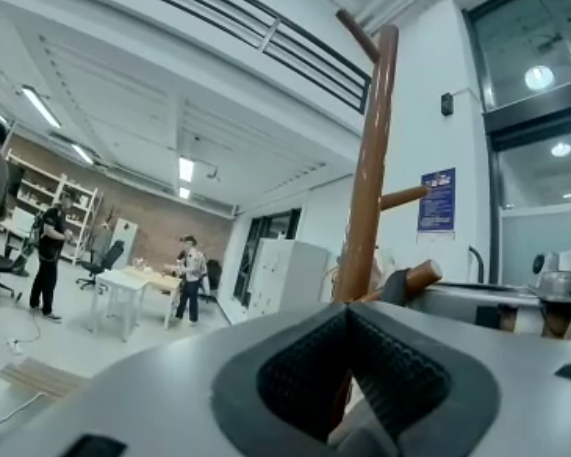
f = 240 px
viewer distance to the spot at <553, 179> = 0.94 m.
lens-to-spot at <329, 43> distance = 2.33 m.
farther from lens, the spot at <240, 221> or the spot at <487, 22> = The spot at <240, 221>.
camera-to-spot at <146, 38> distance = 1.37 m.
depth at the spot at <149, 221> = 5.86 m.
